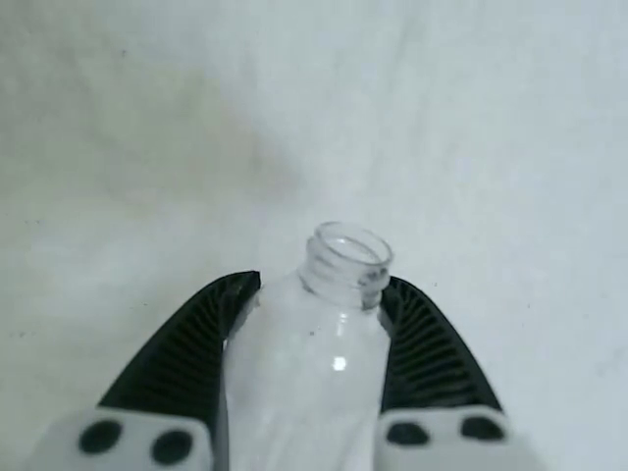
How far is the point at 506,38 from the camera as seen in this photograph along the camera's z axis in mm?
159

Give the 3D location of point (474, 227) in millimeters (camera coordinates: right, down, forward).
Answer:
(60, -3, 174)

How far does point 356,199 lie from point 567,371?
0.403ft

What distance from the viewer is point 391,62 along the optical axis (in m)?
0.16

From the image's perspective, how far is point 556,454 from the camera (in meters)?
0.20

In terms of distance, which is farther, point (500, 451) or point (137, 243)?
point (137, 243)

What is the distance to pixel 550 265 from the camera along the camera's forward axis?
0.18 m

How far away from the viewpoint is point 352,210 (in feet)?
0.55

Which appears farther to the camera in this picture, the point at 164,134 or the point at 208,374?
the point at 164,134

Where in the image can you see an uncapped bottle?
(303,378)

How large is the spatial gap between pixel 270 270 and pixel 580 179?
0.13 metres

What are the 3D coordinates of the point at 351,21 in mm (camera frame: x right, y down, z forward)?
(10, -73, 151)

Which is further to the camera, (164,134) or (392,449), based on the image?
(164,134)

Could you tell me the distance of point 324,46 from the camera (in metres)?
0.15

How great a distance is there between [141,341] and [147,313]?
0.039 feet

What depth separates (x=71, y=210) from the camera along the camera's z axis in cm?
15.5

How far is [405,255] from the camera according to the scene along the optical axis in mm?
174

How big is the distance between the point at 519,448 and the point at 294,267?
0.353ft
